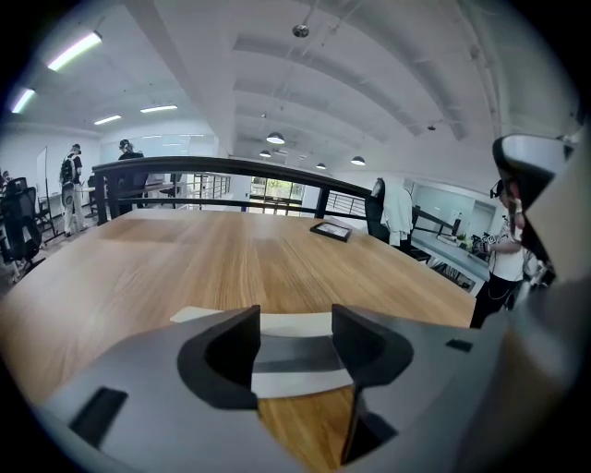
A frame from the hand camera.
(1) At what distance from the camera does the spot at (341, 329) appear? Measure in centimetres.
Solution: 7.5 cm
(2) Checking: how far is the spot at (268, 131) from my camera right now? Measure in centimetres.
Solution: 446.4 cm
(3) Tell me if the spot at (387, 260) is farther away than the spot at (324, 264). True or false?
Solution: True
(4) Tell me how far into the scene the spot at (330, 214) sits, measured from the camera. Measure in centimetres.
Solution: 100.2 cm
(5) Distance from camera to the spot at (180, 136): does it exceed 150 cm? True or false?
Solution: True
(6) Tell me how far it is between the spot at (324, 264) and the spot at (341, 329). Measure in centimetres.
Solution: 25.3 cm
